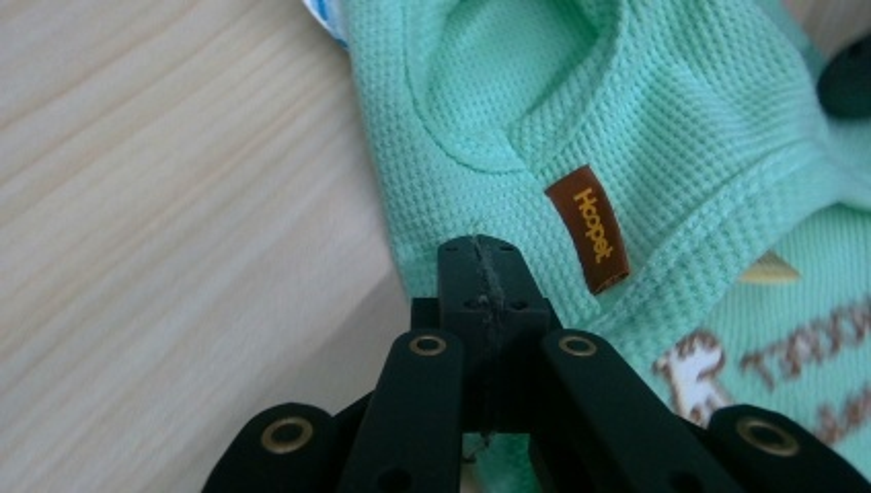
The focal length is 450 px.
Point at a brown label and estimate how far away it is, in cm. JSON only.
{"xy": [578, 198], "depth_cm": 10.5}
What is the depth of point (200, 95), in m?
0.131
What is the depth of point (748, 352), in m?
0.116
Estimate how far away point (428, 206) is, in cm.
10.0
